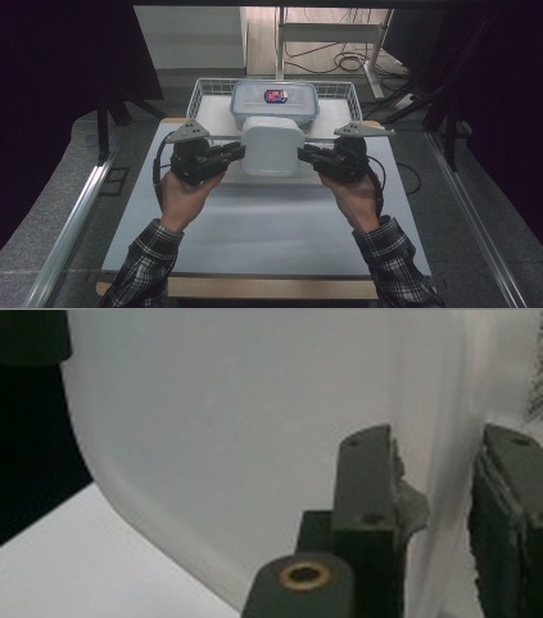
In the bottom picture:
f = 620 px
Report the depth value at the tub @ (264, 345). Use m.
0.145 meters
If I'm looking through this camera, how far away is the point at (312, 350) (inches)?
5.2 inches
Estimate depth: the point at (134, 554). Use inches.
19.6 inches
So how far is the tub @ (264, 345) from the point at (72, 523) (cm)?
44.2 centimeters
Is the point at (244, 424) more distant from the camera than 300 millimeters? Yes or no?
No
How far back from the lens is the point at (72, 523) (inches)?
21.6 inches
